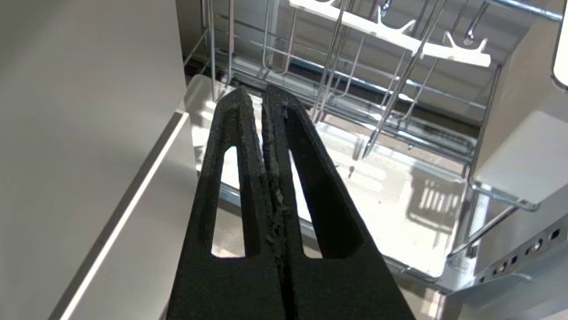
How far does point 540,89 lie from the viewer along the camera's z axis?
40.0 centimetres

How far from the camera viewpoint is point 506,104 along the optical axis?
18.41 inches

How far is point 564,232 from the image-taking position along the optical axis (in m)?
0.529

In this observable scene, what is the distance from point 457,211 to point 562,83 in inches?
16.63

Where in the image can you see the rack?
[339,15]

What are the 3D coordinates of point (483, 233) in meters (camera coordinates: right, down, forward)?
(0.257, 0.096, 0.711)

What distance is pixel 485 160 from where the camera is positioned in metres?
0.477

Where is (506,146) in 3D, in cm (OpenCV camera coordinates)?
(17.8, -1.2, 43.7)

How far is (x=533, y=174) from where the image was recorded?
45.3cm

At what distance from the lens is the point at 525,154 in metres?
0.435

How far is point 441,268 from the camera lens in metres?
0.717

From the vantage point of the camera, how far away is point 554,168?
436mm
